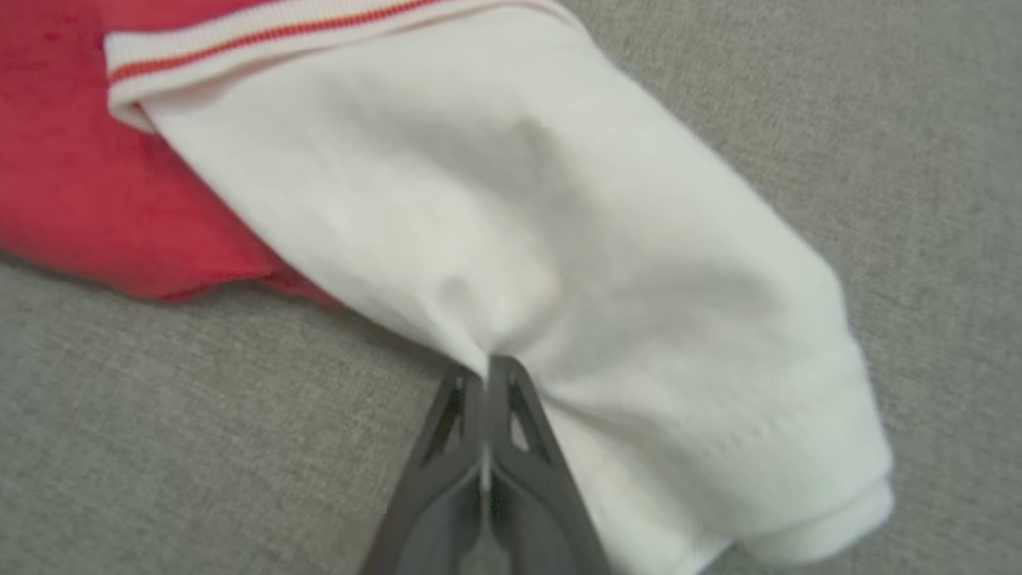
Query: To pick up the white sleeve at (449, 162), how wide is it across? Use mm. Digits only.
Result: 51
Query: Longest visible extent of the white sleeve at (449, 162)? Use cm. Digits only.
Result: 11.2
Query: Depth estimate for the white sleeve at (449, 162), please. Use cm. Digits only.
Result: 9.8
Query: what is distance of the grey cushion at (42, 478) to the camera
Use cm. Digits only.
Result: 10.3
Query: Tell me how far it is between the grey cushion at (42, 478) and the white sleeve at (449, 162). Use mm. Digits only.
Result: 90
